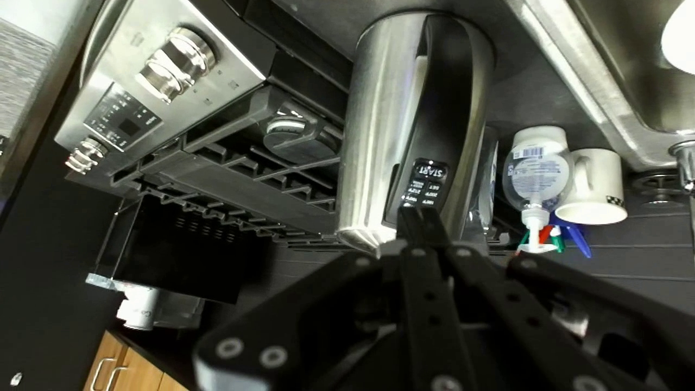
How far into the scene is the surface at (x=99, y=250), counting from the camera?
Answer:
1589 mm
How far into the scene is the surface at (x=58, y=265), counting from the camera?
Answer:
1501 mm
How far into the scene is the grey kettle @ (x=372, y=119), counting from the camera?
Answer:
395 mm
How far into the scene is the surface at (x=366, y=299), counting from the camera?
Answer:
121 mm
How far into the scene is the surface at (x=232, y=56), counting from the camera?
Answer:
409 mm
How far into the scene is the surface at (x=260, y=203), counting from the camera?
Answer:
836 mm
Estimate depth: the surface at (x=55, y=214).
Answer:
1518 mm
